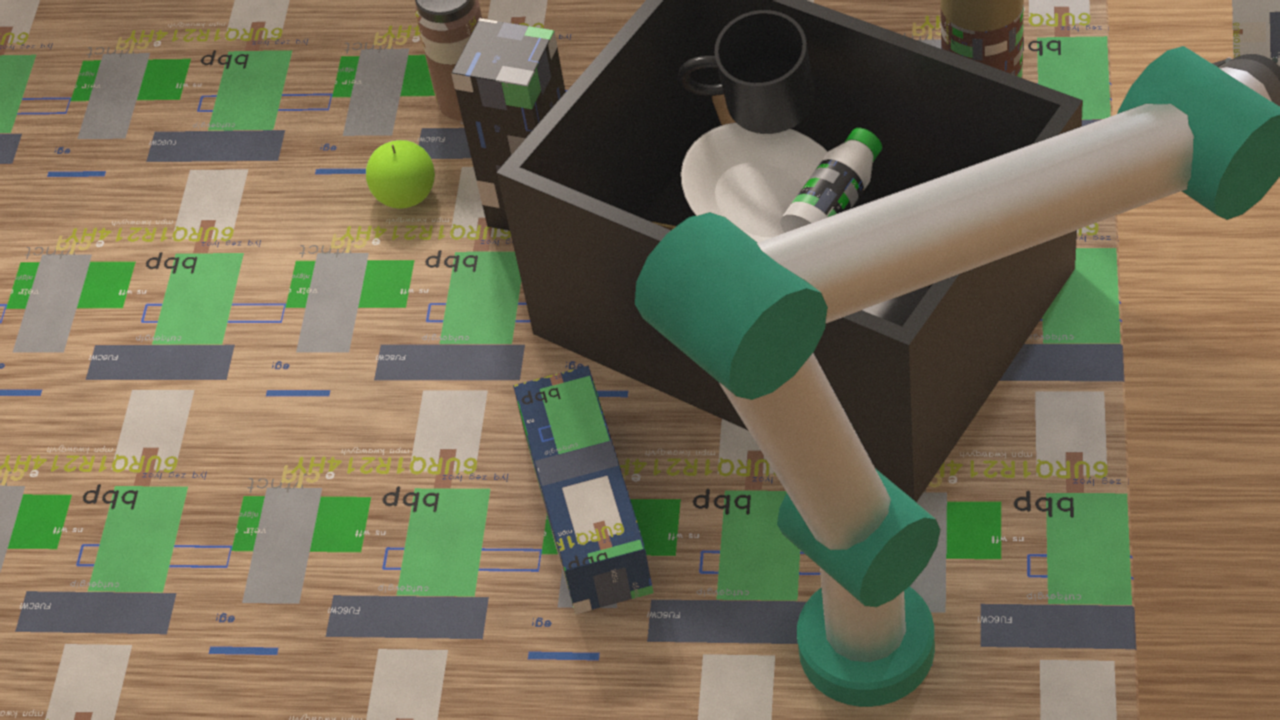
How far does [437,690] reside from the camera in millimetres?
2070

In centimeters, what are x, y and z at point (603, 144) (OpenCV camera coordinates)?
(-3.3, -19.4, 224.4)

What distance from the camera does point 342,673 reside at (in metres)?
2.090

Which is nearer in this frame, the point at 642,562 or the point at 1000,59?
the point at 642,562

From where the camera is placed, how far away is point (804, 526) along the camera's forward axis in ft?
6.209

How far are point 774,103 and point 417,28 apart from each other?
1.766 ft

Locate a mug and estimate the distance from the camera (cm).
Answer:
(759, 72), 224.2 cm

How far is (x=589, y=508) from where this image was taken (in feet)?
6.841

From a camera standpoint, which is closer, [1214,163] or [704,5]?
[1214,163]

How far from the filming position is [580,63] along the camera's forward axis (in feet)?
8.238

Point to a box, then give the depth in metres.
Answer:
(583, 490), 2.097 metres

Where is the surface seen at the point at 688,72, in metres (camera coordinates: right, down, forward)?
(0.043, -0.252, 2.191)

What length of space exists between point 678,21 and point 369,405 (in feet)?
1.474

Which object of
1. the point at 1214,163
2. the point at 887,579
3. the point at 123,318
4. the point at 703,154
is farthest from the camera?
the point at 123,318

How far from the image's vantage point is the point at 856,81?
2237mm

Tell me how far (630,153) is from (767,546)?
407 mm

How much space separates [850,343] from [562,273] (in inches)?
11.95

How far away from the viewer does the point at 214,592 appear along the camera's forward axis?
2155 mm

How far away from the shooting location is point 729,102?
2.202 meters
